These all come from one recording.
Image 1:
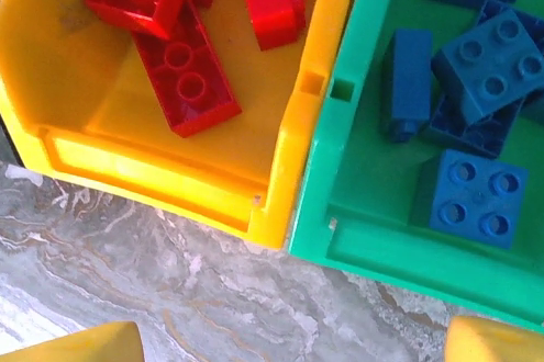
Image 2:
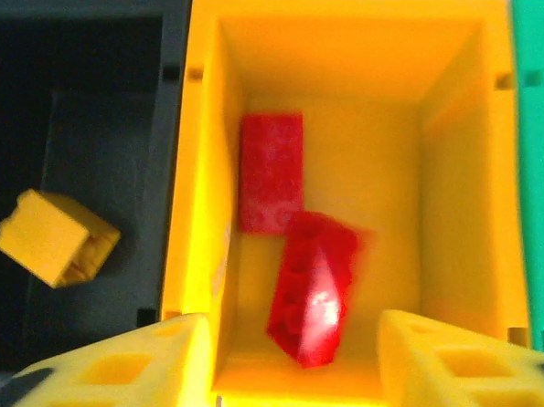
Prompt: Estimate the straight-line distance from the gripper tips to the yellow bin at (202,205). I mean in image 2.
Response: Approximately 6.2 cm

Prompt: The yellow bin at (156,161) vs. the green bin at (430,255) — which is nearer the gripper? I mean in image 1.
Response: The green bin

